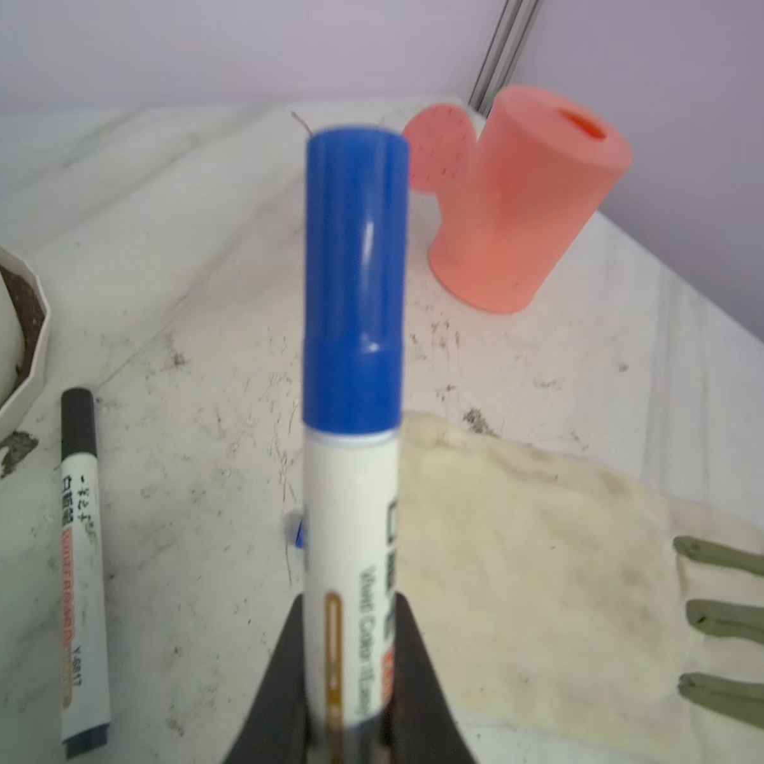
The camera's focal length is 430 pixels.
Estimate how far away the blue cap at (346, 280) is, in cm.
5.3
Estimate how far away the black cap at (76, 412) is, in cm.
20.5
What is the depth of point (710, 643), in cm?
21.8
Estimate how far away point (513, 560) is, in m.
0.22
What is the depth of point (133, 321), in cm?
25.3
